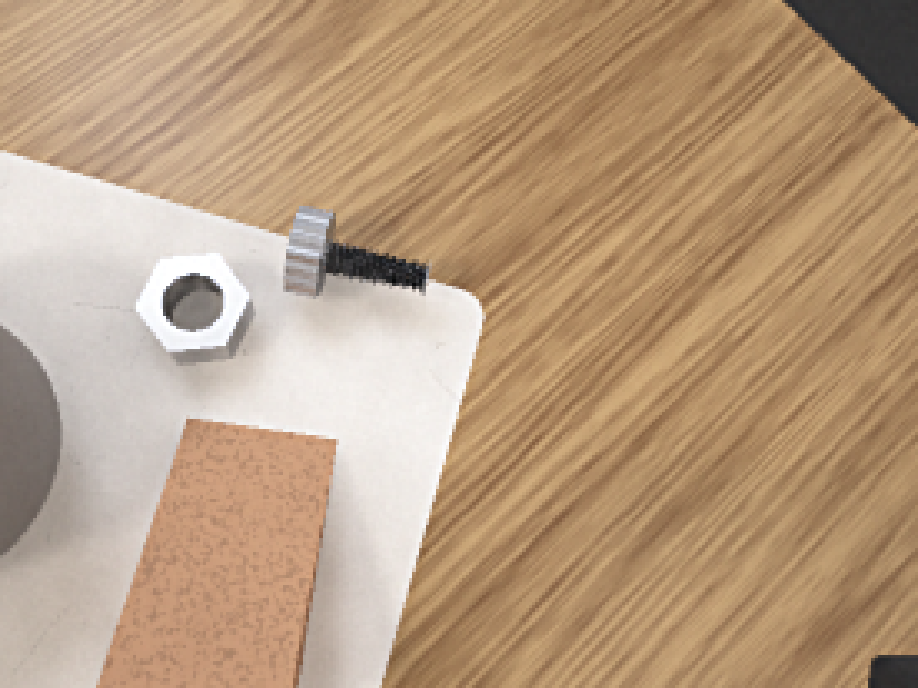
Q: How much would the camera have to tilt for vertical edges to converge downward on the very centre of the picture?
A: approx. 18°
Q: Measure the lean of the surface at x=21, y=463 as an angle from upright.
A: approx. 0°
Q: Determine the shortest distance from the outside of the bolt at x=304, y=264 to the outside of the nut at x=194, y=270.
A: approx. 0.01 m
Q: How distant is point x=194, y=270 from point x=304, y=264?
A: approx. 0.03 m
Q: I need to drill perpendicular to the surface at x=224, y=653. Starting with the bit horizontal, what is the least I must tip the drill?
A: approx. 64°
